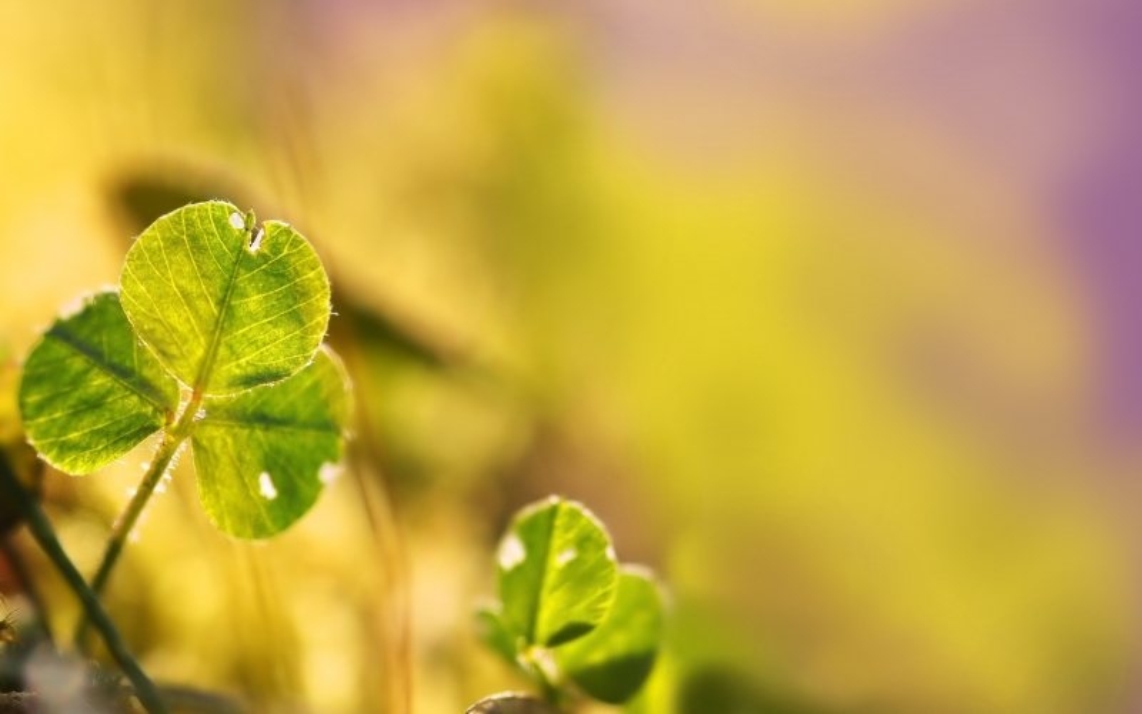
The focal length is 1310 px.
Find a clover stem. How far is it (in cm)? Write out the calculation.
Location: (139, 504)
Opposite edges: (76, 647), (196, 390)
Apparent size = √((196 - 76)² + (647 - 390)²) = 284 px
Real size ≈ 1.5 cm
Distance = focal length · real size / apparent size = 1310 · 1.5 / 284 = 6.9 cm
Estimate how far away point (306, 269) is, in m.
0.07
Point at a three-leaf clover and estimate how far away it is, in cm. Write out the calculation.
Location: (200, 367)
Opposite edges: (40, 342), (346, 393)
Apparent size = √((346 - 40)² + (393 - 342)²) = 310 px
Real size ≈ 1.7 cm
Distance = focal length · real size / apparent size = 1310 · 1.7 / 310 = 7.2 cm
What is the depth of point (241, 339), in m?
0.07
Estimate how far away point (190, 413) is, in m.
0.07
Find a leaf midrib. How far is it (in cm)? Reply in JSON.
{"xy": [220, 322], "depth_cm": 7.0}
